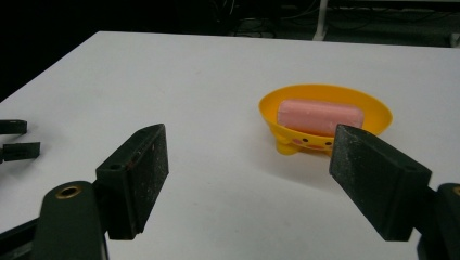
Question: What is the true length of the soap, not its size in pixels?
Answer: 0.074 m.

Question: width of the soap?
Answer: 0.030 m.

